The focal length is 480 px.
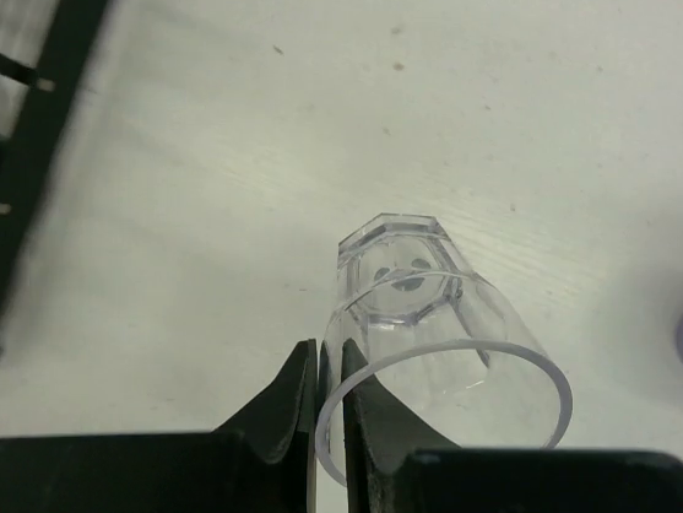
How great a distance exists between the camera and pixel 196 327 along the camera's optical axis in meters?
0.373

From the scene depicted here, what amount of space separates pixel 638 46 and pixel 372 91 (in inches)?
7.04

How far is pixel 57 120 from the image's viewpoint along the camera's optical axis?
0.361 meters

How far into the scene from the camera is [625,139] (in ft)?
1.076

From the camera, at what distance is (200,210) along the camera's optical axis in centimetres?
37.0

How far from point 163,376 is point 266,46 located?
0.266m

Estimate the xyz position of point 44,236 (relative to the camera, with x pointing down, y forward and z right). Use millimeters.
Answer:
(-17, 390, -244)

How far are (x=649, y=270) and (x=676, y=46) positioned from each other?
149 mm

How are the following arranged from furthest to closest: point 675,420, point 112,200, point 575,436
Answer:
point 112,200
point 675,420
point 575,436

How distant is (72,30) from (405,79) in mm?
240

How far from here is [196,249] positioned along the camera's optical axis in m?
0.371

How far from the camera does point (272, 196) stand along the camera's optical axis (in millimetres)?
362

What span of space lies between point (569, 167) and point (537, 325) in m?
0.111

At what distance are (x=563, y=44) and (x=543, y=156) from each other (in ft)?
0.249

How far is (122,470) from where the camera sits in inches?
1.24

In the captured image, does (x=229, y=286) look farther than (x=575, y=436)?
Yes

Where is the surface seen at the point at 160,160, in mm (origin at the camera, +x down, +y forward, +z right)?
(-75, 374, -141)

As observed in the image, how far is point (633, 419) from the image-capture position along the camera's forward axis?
32.9 centimetres

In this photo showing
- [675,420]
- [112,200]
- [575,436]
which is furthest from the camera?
[112,200]

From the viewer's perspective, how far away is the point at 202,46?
0.368 m

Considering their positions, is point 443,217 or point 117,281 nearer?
point 443,217

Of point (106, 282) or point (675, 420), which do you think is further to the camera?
point (106, 282)

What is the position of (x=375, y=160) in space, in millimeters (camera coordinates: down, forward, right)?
(-69, 351, 24)
